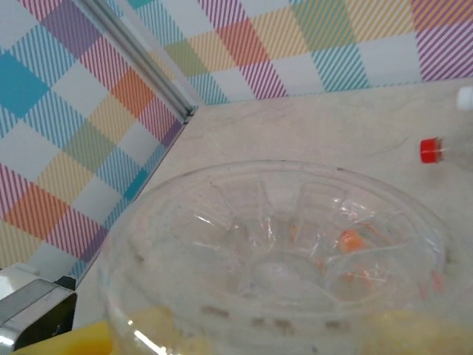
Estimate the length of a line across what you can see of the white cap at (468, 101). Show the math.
Real size: about 2.9 cm
Edge pixels: (468, 86), (468, 110)
Size in pixels = 110 - 86 = 24 px
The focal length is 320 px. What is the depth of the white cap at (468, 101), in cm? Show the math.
Depth = focal length * real size / size in pixels = 320 * 2.9 / 24 = 38.7 cm
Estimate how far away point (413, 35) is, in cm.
46.6
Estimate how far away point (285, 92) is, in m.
0.676
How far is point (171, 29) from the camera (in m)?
0.671
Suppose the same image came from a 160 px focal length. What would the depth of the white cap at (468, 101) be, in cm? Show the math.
Depth = focal length * real size / size in pixels = 160 * 2.9 / 24 = 19.3 cm
